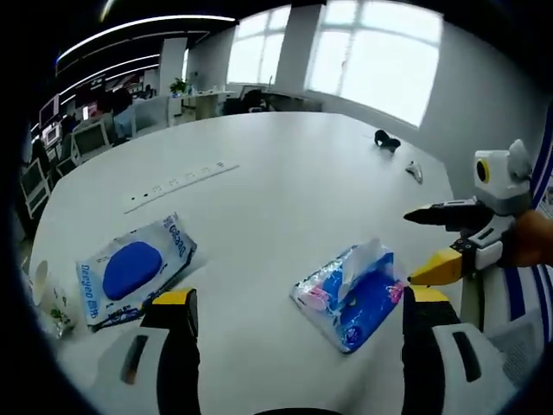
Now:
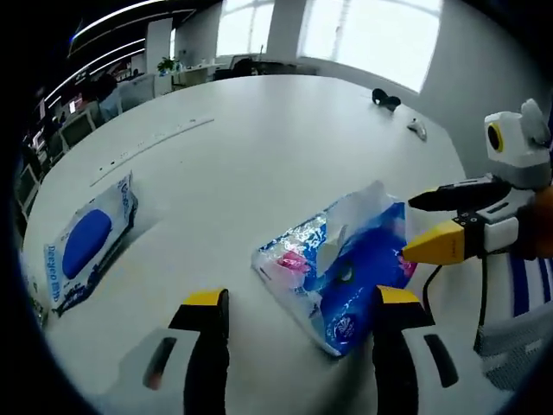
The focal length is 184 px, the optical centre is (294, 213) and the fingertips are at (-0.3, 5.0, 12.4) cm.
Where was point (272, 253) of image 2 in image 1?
[305, 286]
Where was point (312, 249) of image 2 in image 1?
[331, 285]
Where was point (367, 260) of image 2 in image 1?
[366, 292]
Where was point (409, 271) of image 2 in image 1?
[395, 298]
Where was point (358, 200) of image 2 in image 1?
[360, 252]
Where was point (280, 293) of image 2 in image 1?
[312, 314]
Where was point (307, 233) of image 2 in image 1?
[327, 273]
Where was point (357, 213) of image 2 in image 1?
[360, 262]
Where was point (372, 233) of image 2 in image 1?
[370, 275]
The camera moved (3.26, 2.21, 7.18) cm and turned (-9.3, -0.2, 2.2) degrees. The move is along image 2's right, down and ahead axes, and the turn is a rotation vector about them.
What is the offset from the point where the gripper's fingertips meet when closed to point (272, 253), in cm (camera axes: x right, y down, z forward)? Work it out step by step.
Same point in image 1: (305, 286)
Lens distortion: small
Corrected for the turn = (305, 286) rotated by (9.3, 0.2, -2.2) degrees = (307, 253)
Disparity in x = 307 − 272 = 35 px
Pixels from centre = 307 − 294 = 13 px
Depth = (focal length × move right − pixels from centre × move ahead) ÷ disparity = (184 × 3.26 − 13 × 7.18) ÷ 35 = (599.84 − 93.34) ÷ 35 = 506.5 ÷ 35 = 14.5 cm
Right of the camera = (x − centre x) × depth ÷ focal length = (272 − 294) × 14.5 ÷ 184 = -1.7 cm
Down from the camera = (y − centre y) × depth ÷ focal length = (253 − 213) × 14.5 ÷ 184 = 3.2 cm
From the fingertips = (right, down, depth) − fingertips = (-1.7, 3.2, 14.5) − (-0.3, 5.0, 12.4) = (-1.4, -1.8, 2.1) cm
Between the fingers? no
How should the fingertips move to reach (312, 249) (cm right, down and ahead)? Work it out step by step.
Same point in image 1: (331, 285)
Lens distortion: too large to triangulate
Depth ≈ 14.8 cm
Right of the camera = (x − centre x) × depth ÷ focal length = (312 − 294) × 14.8 ÷ 184 = 1.4 cm
Down from the camera = (y − centre y) × depth ÷ focal length = (249 − 213) × 14.8 ÷ 184 = 2.9 cm
From the fingertips = (right, down, depth) − fingertips = (1.4, 2.9, 14.8) − (-0.3, 5.0, 12.4) = (1.7, -2.1, 2.4) cm
Between the fingers? no
